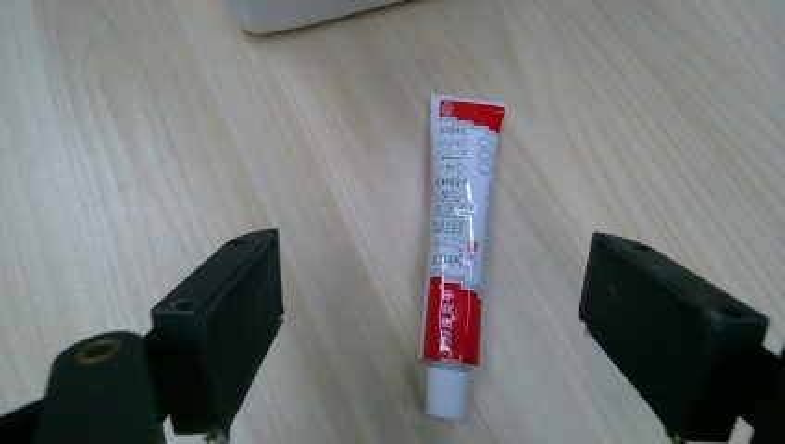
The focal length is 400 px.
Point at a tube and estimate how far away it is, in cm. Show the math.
Position in the image: (465, 117)
Edges: (440, 416), (468, 99)
Apparent size = sqrt((468 - 440)^2 + (416 - 99)^2) = 318 px
True size ≈ 13.2 cm
Depth = focal length * true size / apparent size = 400 * 13.2 / 318 = 16.6 cm
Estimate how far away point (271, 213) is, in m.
0.163
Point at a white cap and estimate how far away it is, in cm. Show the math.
Position in the image: (448, 380)
Edges: (445, 416), (448, 368)
Apparent size = sqrt((448 - 445)^2 + (416 - 368)^2) = 48 px
True size ≈ 1.6 cm
Depth = focal length * true size / apparent size = 400 * 1.6 / 48 = 13.3 cm
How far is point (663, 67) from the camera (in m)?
0.219
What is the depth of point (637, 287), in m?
0.080
